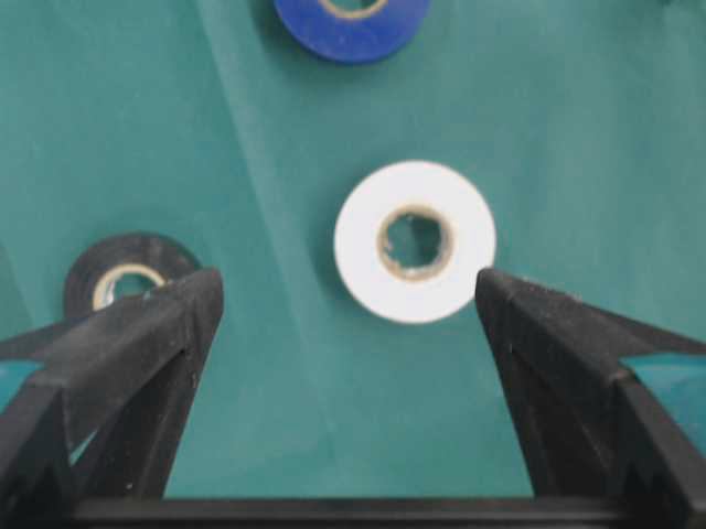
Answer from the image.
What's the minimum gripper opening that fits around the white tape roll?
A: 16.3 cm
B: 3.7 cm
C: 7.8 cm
C: 7.8 cm
